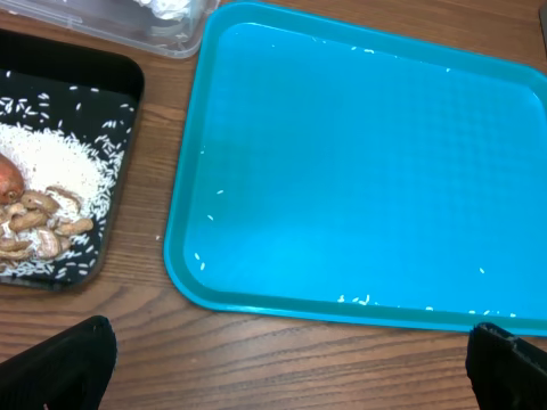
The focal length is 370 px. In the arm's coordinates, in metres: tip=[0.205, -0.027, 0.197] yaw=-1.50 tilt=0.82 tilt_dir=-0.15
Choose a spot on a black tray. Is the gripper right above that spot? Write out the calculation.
Black tray: pixel (49, 64)
Where the gripper would land: (229, 335)
Offset right in the picture: about -0.162 m
Offset up in the picture: about 0.208 m
Picture right, in the arm's axes = (cos(yaw), sin(yaw)) = (cos(-1.50), sin(-1.50)) = (0.071, -0.997)
Picture up, in the arm's axes = (-sin(yaw), cos(yaw)) = (0.997, 0.071)
Move = offset right * picture right + offset up * picture up = -0.162 * (0.071, -0.997) + 0.208 * (0.997, 0.071) = (0.196, 0.176) m
Target = tip + move = (0.205, -0.027) + (0.196, 0.176) = (0.401, 0.149) m
Distance to move = sqrt(0.196^2 + 0.176^2) = 0.263 m
Lined up (within 0.02 m)? 0.263 >= 0.02, so no
